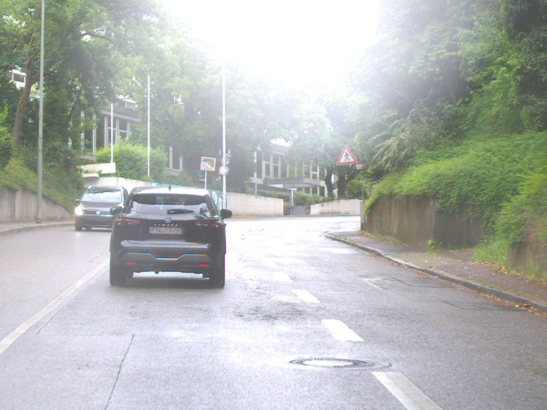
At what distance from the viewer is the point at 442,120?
156ft

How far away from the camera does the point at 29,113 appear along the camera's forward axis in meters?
77.2

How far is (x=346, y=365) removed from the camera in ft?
50.9

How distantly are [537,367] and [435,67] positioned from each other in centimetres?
3379

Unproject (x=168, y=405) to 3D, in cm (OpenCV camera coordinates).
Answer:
(-75, 142, 1195)

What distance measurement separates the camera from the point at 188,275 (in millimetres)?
25432

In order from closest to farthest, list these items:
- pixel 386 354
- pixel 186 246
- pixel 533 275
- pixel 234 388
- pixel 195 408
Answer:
pixel 195 408, pixel 234 388, pixel 386 354, pixel 186 246, pixel 533 275

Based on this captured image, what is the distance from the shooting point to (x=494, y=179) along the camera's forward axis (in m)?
42.4

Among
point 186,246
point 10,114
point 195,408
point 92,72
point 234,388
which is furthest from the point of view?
point 92,72

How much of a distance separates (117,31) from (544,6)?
40.3m

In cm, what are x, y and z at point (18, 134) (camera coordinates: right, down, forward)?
(-1025, -284, 6724)

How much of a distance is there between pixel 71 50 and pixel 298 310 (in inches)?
2037

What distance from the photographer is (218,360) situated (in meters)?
15.5

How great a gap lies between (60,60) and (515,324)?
57.5m

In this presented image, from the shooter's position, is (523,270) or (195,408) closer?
(195,408)

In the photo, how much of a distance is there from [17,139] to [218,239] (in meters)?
40.7

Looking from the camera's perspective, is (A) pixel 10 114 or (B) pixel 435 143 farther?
(A) pixel 10 114

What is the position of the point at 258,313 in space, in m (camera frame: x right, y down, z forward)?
(-0.19, 1.41, 21.86)

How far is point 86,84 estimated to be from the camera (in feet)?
260

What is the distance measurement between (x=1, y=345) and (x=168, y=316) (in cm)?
426

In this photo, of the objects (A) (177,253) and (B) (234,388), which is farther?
(A) (177,253)

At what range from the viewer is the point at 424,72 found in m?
48.8

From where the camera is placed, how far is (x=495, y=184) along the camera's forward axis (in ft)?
139
